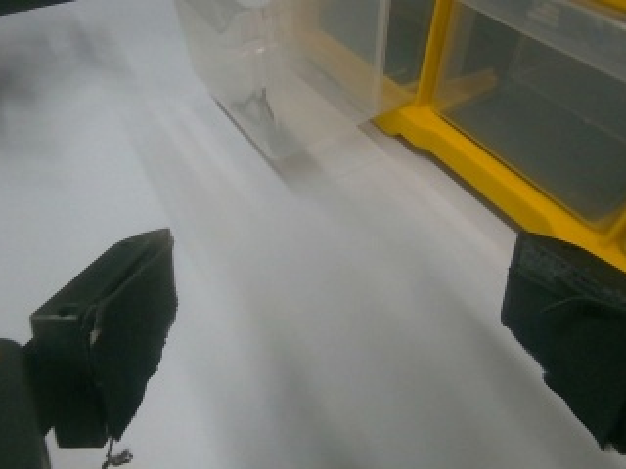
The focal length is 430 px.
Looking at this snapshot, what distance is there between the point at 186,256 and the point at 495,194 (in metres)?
0.161

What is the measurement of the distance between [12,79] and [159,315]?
350mm

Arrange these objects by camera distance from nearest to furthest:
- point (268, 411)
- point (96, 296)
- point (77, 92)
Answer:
point (96, 296) → point (268, 411) → point (77, 92)

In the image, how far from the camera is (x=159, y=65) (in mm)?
336

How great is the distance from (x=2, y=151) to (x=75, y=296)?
27.2cm

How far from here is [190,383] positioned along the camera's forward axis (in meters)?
0.175

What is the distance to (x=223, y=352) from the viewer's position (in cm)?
18.4

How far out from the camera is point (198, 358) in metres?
0.182

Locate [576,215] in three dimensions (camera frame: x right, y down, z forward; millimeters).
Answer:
(118, -8, 194)

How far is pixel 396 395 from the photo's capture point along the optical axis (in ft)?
0.563

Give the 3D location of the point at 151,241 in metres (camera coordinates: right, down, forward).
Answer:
(-0.033, 0.001, 0.086)

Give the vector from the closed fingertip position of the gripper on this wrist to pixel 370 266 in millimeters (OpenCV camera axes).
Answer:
(24, 10, 99)

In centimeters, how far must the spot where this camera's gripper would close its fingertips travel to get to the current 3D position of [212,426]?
9.7

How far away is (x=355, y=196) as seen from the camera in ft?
0.794

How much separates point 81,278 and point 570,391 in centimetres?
8.9

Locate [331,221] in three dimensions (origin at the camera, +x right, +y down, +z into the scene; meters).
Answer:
(0.010, -0.007, 0.230)

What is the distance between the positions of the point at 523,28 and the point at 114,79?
287 millimetres

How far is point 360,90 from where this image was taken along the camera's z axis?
224mm

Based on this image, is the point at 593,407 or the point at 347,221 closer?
the point at 593,407

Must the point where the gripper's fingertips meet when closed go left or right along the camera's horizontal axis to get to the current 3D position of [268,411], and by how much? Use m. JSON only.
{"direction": "left", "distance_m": 0.022}

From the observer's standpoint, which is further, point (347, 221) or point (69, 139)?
point (69, 139)

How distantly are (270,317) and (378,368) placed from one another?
5.2cm

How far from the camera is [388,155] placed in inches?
10.35

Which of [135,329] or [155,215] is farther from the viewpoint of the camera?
[155,215]

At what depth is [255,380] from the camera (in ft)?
0.577

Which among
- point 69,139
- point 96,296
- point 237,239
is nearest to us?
point 96,296

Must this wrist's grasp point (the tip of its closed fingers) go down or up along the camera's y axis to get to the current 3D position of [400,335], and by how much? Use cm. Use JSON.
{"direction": "down", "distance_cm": 3.8}
